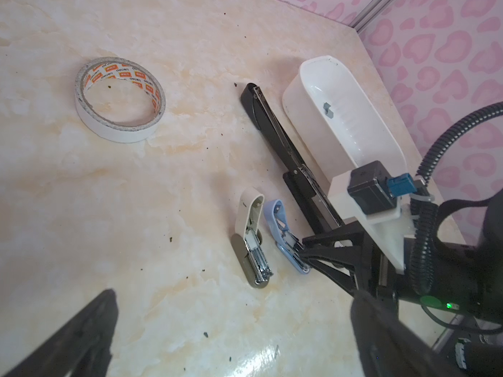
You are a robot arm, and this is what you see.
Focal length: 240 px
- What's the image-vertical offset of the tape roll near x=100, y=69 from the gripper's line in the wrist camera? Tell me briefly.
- Should be 0.056 m up.
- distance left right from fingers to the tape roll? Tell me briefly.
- 0.142 m to the left, more or less.
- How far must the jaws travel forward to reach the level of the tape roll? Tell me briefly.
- Roughly 0.226 m ahead of the tips.
